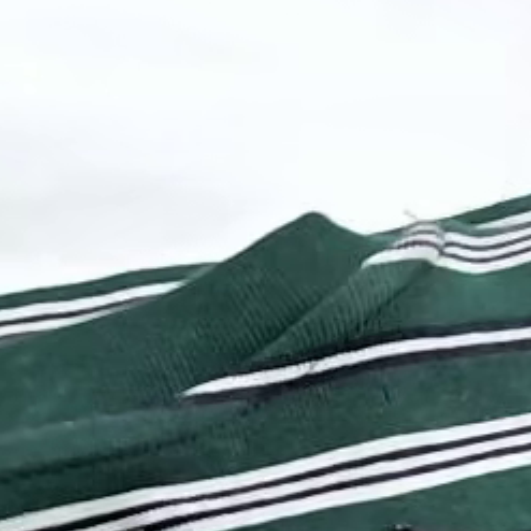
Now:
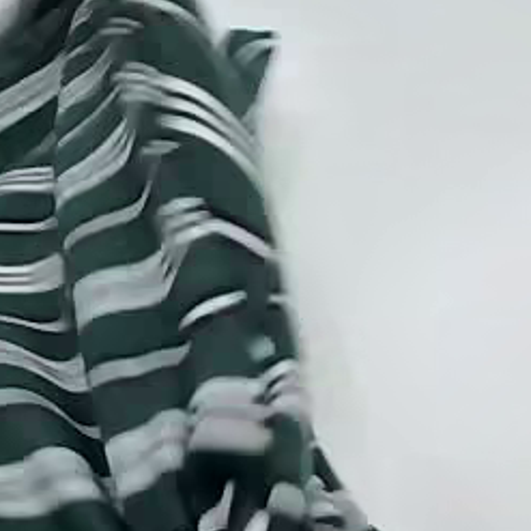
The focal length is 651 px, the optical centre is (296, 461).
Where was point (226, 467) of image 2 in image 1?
moved
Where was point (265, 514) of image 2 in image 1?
moved
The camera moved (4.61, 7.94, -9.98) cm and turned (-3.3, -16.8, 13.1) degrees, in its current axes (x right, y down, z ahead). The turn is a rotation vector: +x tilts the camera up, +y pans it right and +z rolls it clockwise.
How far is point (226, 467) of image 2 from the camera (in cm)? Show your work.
Same point in image 1: it moved, so can't triangulate
Depth ≈ 10.4 cm
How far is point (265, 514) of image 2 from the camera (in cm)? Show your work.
Same point in image 1: it moved, so can't triangulate
Depth ≈ 9.7 cm
